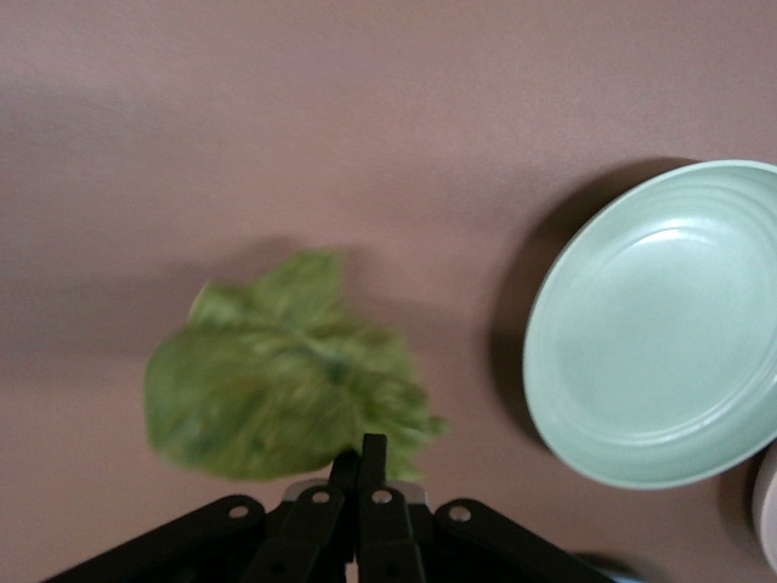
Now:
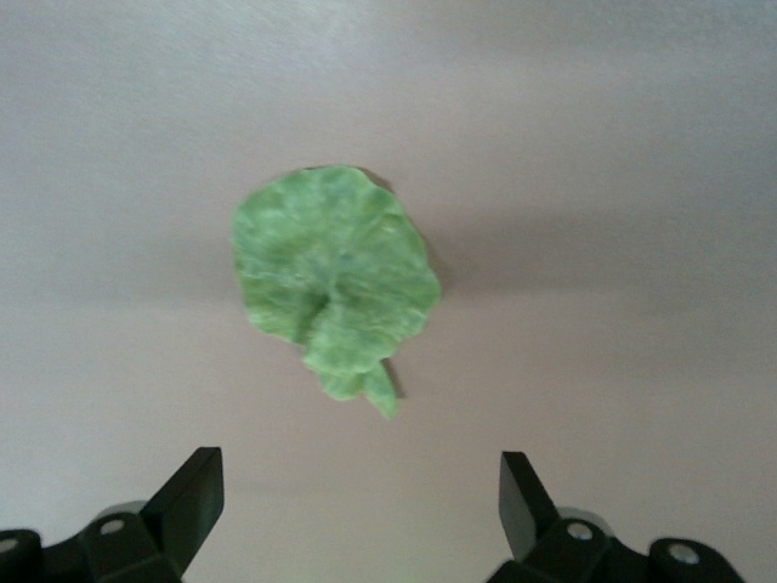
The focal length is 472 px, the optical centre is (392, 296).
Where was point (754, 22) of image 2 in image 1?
[53, 66]
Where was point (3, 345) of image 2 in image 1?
out of view
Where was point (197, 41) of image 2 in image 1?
out of view
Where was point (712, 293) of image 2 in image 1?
[98, 324]
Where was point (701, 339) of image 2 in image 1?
[102, 375]
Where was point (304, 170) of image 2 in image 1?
out of view
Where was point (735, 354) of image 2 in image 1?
[141, 394]
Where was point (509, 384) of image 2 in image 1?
out of view
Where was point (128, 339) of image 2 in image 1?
out of view
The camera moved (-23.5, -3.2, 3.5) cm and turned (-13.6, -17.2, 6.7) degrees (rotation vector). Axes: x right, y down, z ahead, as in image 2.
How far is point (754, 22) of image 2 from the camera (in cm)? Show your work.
In image 1: (53, 66)
Lens distortion: small
Without the rotation = (53, 66) rotated by (13.6, 17.2, -6.7) degrees = (177, -4)
Shift in x = 177 − 754 = -577 px
Pixels from centre = 177 − 392 = -215 px
Depth = (focal length × move right − pixels from centre × move ahead) / shift = (472 × (-23.5) − (-215) × 3.5) / (-577) = (-11092 − (-752.5)) / (-577) = -10339.5 / (-577) = 17.9 cm
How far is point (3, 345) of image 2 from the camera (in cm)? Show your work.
In image 1: out of view, so can't triangulate
Depth by eye ≈ 30.2 cm
